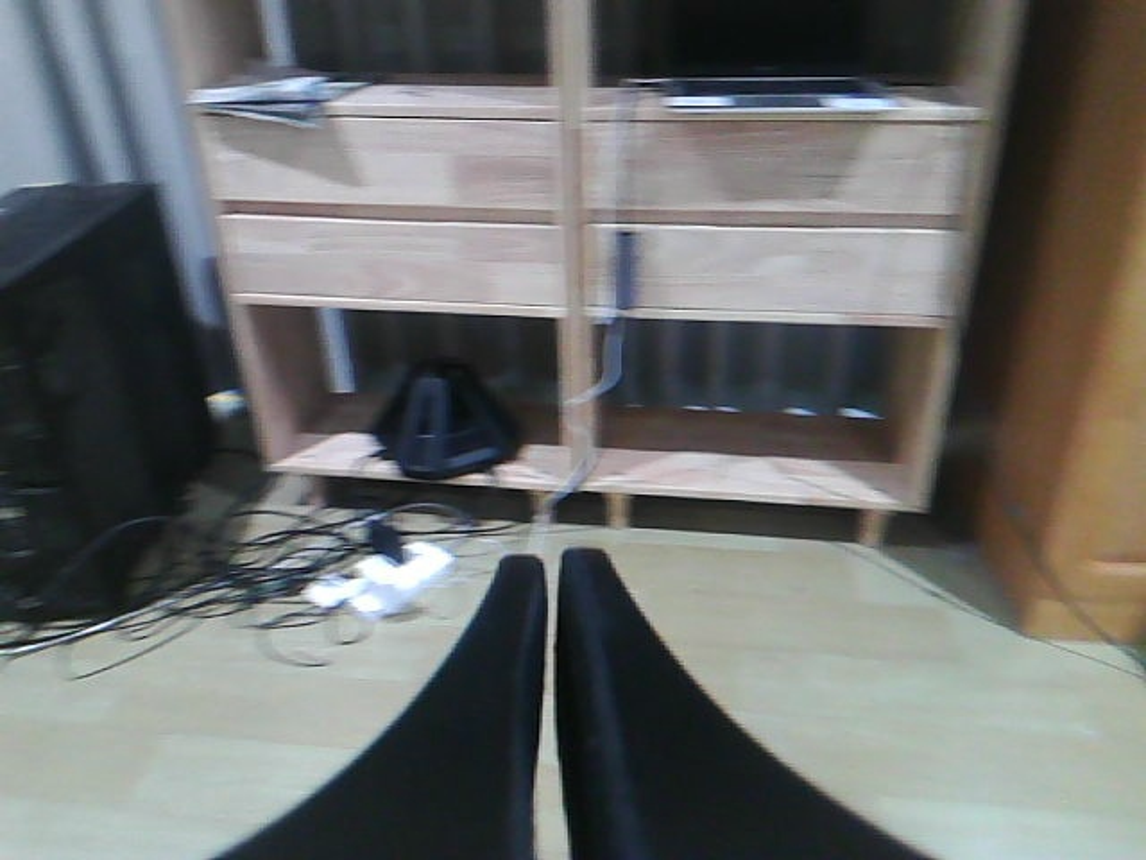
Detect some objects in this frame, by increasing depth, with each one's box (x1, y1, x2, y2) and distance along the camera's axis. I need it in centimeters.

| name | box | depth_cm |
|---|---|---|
| brown wooden cabinet | [971, 0, 1146, 640] | 127.4 |
| black flat device | [663, 77, 897, 113] | 128.8 |
| black cable | [1003, 502, 1146, 679] | 135.2 |
| wooden shelf unit | [168, 0, 1024, 514] | 137.4 |
| black cable | [27, 516, 172, 607] | 141.5 |
| white power strip | [304, 541, 455, 620] | 150.4 |
| black bag | [372, 358, 521, 480] | 159.9 |

